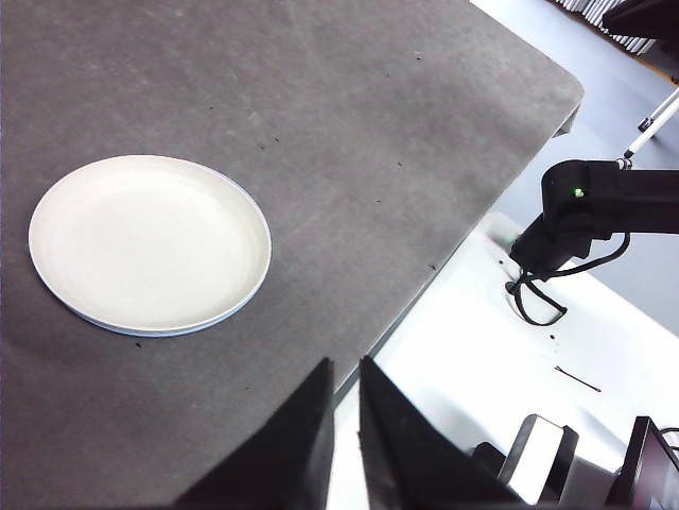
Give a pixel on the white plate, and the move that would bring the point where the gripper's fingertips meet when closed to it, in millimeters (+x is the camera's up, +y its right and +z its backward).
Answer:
[149, 242], offset (42, -192, -343)

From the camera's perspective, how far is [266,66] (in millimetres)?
674

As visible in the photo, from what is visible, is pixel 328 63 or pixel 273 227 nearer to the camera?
pixel 273 227

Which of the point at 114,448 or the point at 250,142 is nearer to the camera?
the point at 114,448

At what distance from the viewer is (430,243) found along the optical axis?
581 millimetres

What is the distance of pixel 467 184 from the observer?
26.13 inches

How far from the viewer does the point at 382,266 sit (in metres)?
0.540

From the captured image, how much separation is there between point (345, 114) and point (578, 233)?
1.115 ft

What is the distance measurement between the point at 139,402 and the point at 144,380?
18 mm

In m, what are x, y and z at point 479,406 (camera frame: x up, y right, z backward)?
(-0.148, 0.129, -0.474)

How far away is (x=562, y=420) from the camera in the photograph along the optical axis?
493 mm

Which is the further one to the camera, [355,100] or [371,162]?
[355,100]

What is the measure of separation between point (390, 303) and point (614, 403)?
0.266 metres

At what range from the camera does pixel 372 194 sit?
1.960ft

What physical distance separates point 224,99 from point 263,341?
0.330 m

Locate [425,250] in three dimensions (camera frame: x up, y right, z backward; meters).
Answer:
(0.006, 0.094, -0.573)

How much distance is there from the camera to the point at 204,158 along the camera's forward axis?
548 millimetres

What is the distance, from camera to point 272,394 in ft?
1.394
